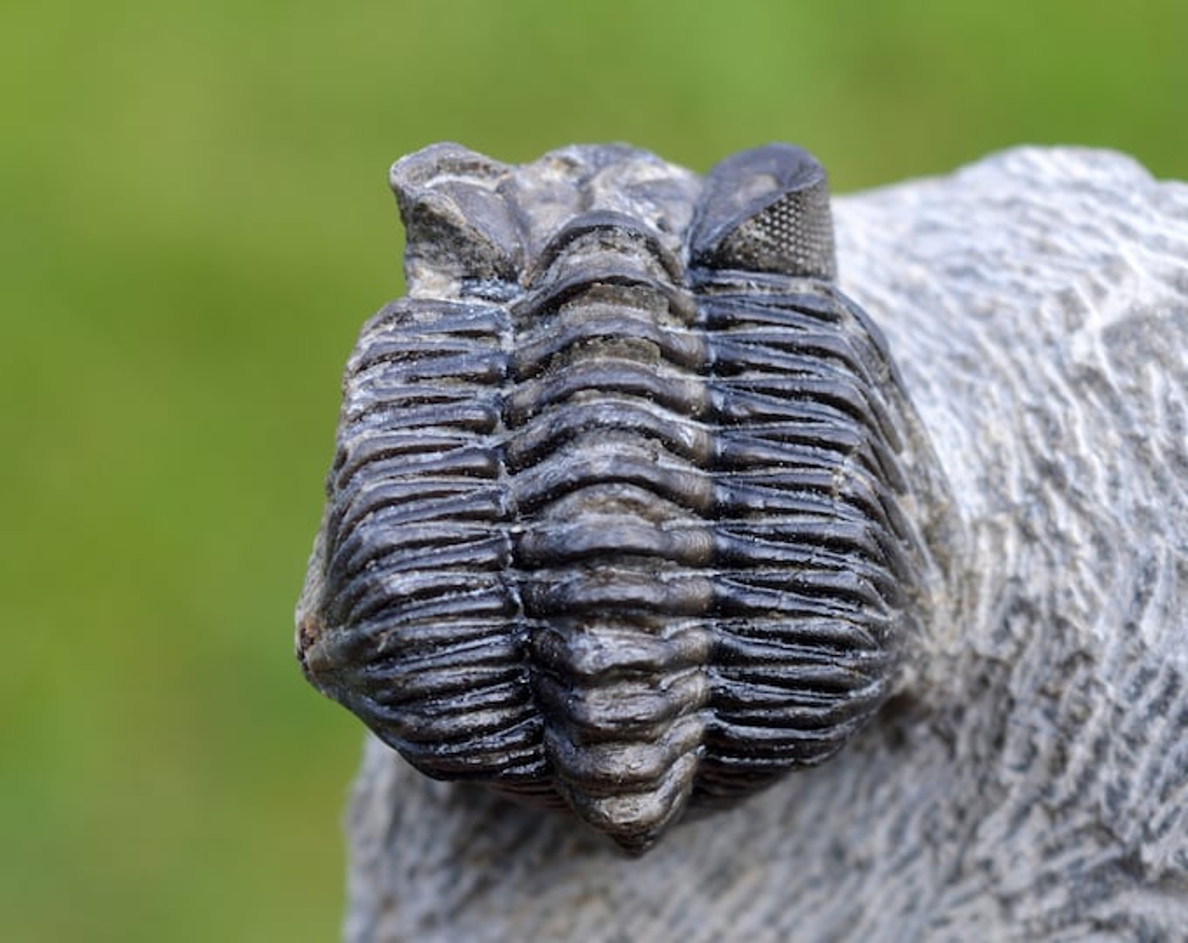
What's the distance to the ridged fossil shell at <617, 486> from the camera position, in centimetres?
I'd estimate 13 centimetres.
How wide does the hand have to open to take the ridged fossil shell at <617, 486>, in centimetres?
roughly 4 centimetres
